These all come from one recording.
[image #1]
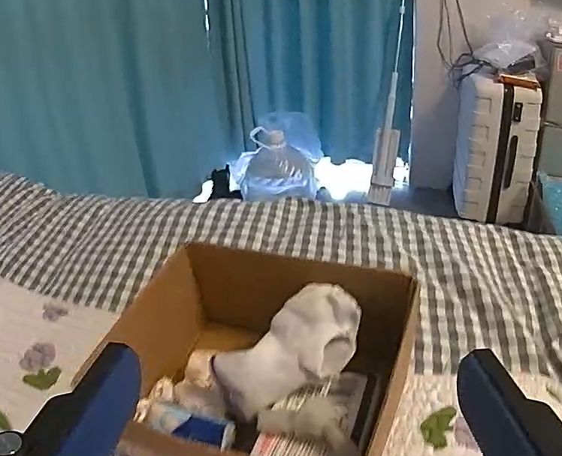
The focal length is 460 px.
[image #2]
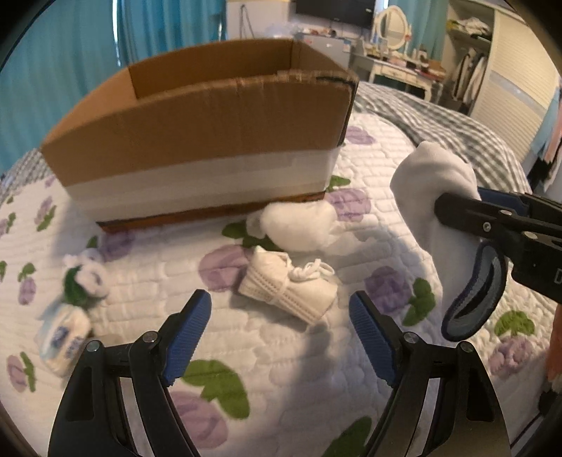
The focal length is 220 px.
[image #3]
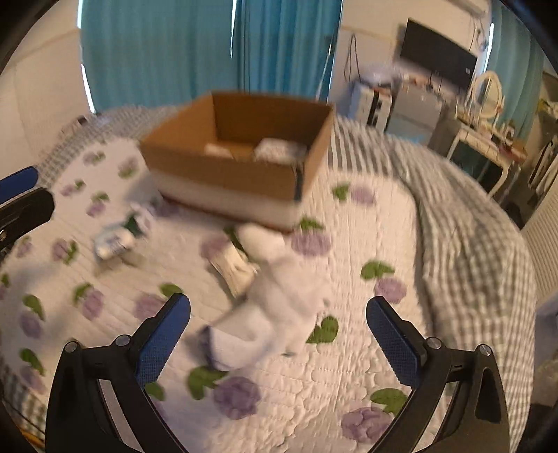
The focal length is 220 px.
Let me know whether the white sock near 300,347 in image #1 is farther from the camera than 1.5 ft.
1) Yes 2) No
2
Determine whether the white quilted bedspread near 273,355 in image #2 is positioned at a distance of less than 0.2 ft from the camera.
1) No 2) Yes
1
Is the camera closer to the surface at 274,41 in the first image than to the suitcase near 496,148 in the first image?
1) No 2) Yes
1
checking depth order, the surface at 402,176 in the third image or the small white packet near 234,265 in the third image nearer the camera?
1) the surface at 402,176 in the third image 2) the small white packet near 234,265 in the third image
2
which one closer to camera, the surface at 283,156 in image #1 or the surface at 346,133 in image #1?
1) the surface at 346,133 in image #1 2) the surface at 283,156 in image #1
2
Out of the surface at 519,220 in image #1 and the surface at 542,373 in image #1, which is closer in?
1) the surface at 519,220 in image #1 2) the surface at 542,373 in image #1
2
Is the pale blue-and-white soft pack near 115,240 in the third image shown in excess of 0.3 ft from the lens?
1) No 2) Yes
2
